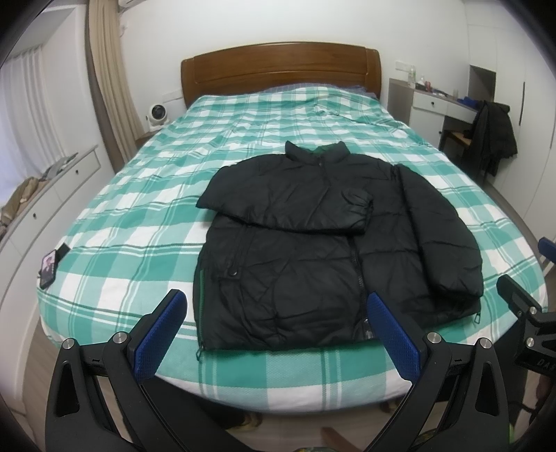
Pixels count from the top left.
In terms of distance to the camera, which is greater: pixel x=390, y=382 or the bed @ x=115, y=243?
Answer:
the bed @ x=115, y=243
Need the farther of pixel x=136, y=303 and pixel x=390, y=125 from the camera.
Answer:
pixel x=390, y=125
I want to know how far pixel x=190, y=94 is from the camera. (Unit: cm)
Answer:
158.0 cm
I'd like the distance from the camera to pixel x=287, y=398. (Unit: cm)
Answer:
22.9 cm
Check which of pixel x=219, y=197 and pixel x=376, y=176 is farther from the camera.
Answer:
pixel x=376, y=176
